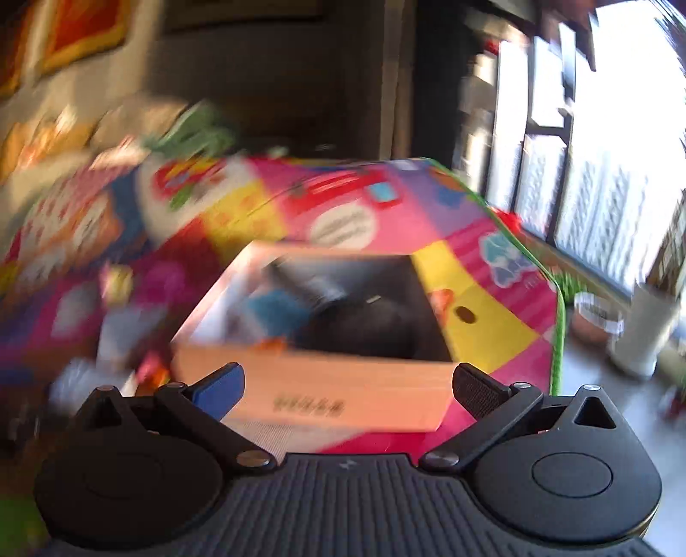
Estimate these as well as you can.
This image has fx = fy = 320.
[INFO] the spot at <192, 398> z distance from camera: 8.4 centimeters
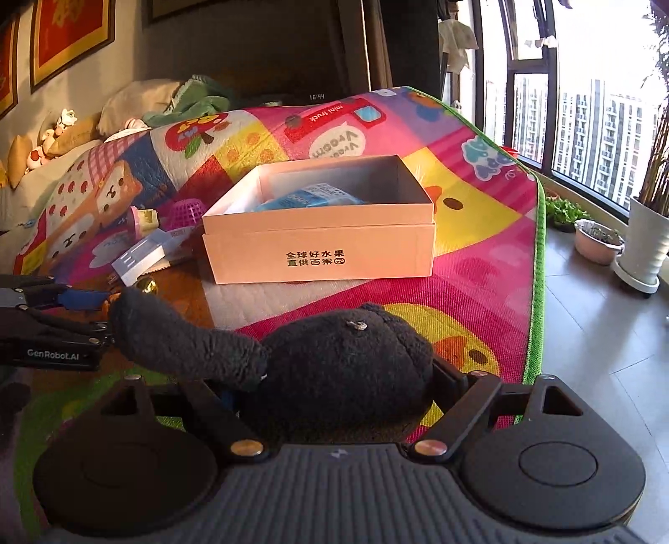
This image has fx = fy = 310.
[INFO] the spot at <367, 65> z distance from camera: 60.5 centimeters
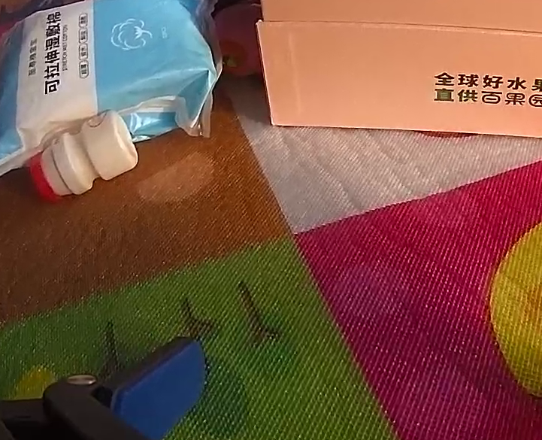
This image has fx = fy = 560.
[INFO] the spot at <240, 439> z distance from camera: 13.4 centimeters
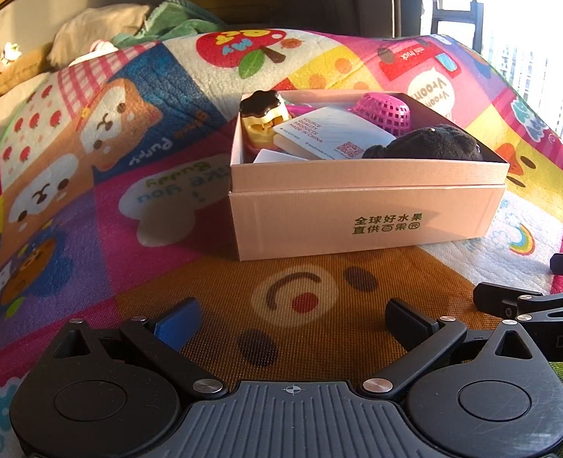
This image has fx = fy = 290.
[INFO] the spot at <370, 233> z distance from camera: 18.0 centimeters
